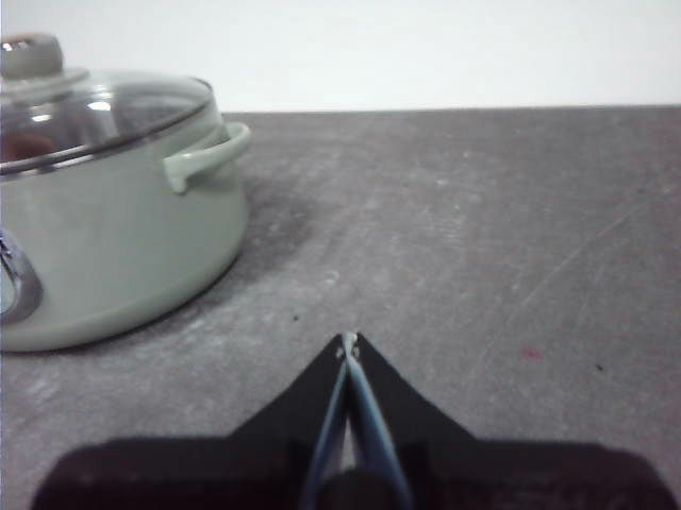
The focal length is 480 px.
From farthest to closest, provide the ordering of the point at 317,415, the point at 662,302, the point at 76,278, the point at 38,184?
1. the point at 662,302
2. the point at 76,278
3. the point at 38,184
4. the point at 317,415

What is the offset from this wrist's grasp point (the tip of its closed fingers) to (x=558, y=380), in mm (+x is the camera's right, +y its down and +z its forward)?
(119, 47, 140)

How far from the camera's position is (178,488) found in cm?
5.3

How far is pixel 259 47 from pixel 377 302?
23.85 inches

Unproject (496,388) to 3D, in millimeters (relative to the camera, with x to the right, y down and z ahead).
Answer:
(84, 77, 274)

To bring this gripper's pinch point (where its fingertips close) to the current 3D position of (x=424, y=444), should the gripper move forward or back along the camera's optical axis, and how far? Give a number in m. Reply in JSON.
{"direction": "back", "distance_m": 0.070}

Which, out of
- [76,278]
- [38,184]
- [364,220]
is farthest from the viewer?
[364,220]

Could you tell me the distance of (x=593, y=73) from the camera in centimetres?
67.0

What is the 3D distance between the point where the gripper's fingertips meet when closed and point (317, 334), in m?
0.199

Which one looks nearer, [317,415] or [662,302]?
[317,415]

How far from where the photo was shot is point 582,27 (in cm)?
64.4

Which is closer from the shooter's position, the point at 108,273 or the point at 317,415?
the point at 317,415

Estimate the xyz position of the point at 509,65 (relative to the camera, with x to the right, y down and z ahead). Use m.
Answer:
(0.231, -0.272, 0.697)

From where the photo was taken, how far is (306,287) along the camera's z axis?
37.8 centimetres

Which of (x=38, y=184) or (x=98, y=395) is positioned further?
(x=98, y=395)

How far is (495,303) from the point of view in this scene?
1.106ft

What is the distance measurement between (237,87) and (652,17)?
63.0 cm

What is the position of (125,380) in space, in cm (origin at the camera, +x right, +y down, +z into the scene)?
(-14.4, 8.2, 30.9)

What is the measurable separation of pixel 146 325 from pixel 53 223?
0.109 m

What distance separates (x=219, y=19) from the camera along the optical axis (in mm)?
789

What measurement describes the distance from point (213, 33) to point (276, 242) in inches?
20.98

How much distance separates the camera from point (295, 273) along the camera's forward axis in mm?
397

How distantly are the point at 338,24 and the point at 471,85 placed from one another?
22.3 centimetres

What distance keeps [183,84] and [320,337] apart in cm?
24.7

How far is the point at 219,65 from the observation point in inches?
32.79

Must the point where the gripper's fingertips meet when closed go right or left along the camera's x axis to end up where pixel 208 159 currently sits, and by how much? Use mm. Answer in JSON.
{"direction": "left", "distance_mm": 89}

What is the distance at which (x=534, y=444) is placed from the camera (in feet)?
0.192
